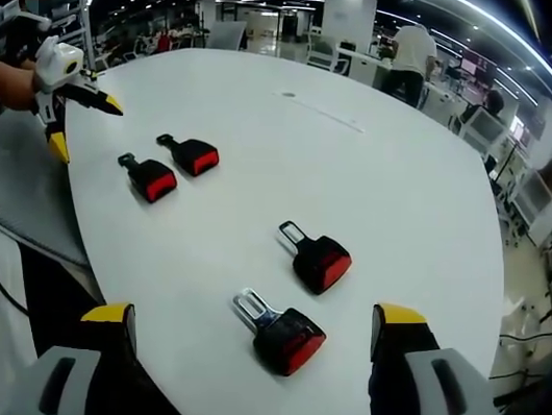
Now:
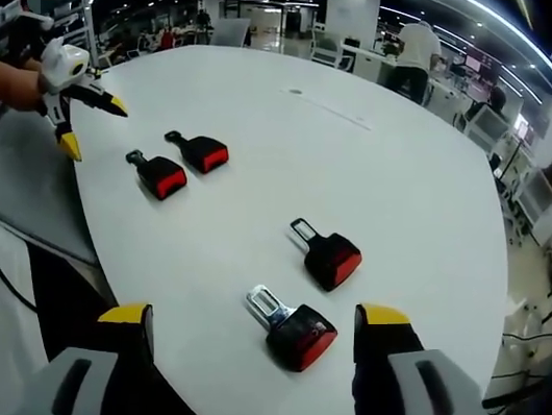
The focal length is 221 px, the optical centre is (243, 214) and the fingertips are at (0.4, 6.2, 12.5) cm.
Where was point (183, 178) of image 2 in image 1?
[173, 181]
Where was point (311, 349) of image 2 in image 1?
[299, 353]
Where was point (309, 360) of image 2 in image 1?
[297, 364]
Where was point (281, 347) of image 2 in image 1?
[268, 351]
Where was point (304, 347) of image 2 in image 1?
[291, 351]
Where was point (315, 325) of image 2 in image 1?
[302, 329]
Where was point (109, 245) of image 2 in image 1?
[101, 248]
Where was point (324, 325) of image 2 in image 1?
[311, 329]
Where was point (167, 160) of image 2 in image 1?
[158, 162]
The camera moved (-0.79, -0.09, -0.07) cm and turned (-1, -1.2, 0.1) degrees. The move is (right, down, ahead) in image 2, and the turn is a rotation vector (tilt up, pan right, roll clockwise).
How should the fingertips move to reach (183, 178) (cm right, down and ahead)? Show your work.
In image 1: (173, 181)
Lens distortion: small
Without the rotation = (173, 181) rotated by (1, 1.2, -0.1) degrees = (178, 177)
Disparity in x = 178 - 183 = -5 px, too small to triangulate
Depth ≈ 30.8 cm
Right of the camera ≈ -8.5 cm
Down from the camera ≈ -5.1 cm
Offset = (right, down, depth) - fingertips = (-8.5, -5.1, 30.8) - (0.4, 6.2, 12.5) = (-8.9, -11.3, 18.3) cm
If I closed now, would that point be between the fingertips? no
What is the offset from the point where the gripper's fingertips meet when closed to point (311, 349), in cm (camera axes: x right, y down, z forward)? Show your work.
In image 1: (299, 353)
Lens distortion: too large to triangulate
Depth ≈ 15.4 cm
Right of the camera ≈ 5.8 cm
Down from the camera ≈ 11.4 cm
Offset = (right, down, depth) - fingertips = (5.8, 11.4, 15.4) - (0.4, 6.2, 12.5) = (5.4, 5.2, 2.9) cm
If I closed now, would that point be between the fingertips? no
